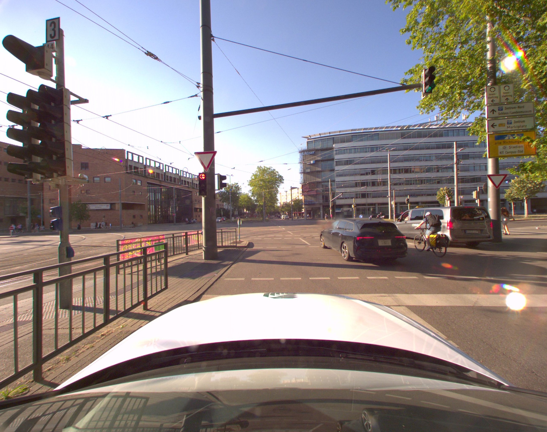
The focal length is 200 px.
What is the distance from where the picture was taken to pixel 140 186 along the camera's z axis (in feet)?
193

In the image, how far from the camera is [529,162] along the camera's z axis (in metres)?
10.3

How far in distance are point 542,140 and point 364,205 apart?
5260 cm

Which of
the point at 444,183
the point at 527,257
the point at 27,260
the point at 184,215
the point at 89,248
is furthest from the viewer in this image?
the point at 184,215

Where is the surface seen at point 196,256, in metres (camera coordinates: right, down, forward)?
(-3.17, 1.61, 8.04)

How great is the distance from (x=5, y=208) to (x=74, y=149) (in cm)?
8165

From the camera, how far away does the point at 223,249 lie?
9912 mm

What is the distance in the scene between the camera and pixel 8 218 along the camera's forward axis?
52320 mm

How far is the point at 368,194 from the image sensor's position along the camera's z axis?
61.1 meters

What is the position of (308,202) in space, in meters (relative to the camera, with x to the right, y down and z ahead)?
(9.87, -3.84, 64.17)

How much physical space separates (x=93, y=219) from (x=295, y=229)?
56983 millimetres

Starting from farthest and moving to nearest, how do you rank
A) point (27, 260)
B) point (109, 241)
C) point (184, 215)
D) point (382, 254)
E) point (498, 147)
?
1. point (184, 215)
2. point (109, 241)
3. point (498, 147)
4. point (27, 260)
5. point (382, 254)

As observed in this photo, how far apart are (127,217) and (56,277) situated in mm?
58368

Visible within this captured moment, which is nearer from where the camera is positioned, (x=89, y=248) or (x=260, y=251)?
(x=260, y=251)

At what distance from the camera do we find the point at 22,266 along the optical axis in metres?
7.76

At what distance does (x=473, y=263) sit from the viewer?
6225 millimetres

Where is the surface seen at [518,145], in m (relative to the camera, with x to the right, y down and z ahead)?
(11.70, -3.30, 9.93)

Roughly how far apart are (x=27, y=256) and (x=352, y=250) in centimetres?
1502

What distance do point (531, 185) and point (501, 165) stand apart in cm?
4480

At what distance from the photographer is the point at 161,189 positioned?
6475cm

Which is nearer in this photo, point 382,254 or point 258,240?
point 382,254

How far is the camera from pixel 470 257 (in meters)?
7.09

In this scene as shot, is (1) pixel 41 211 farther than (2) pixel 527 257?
Yes
